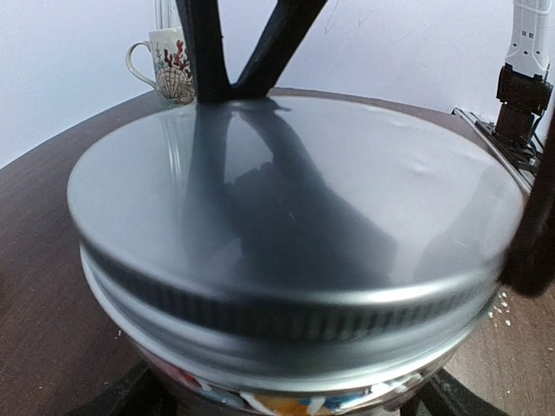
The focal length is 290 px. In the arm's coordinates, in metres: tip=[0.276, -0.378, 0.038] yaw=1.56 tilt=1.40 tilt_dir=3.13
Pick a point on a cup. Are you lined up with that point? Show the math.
Cup: at (172, 82)
Spot straight below the gripper: (286, 395)
Offset right in the image: about -0.176 m
Offset up in the image: about 0.380 m
Image right, in the arm's axes = (cos(yaw), sin(yaw)) = (cos(1.56), sin(1.56)) = (0.011, 1.000)
Image up, in the arm's axes = (-sin(yaw), cos(yaw)) = (-1.000, 0.011)
Move = offset right * image right + offset up * image up = -0.176 * (0.011, 1.000) + 0.380 * (-1.000, 0.011) = (-0.382, -0.172) m
Target = tip + move = (0.276, -0.378) + (-0.382, -0.172) = (-0.106, -0.550) m
Length of the move = sqrt((-0.382)^2 + (-0.172)^2) = 0.419 m
Lined up (within 0.02 m)? 0.419 >= 0.02, so no
